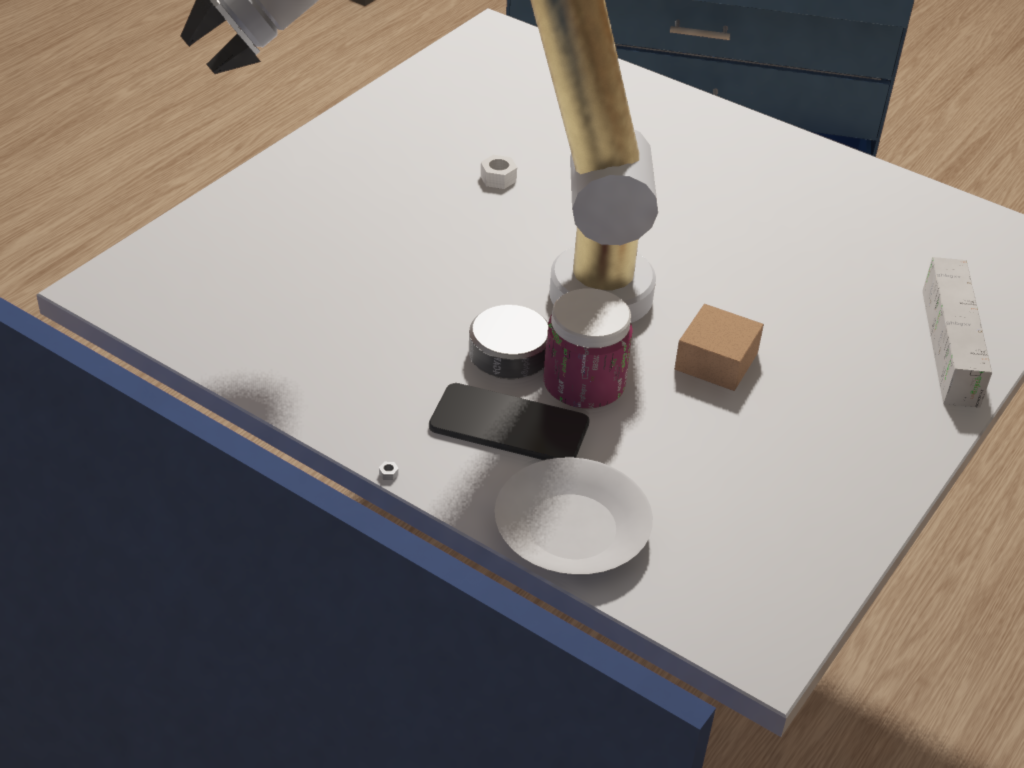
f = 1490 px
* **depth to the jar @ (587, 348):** 1.44 m.
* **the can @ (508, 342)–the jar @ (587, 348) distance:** 0.10 m.
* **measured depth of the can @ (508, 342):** 1.51 m.
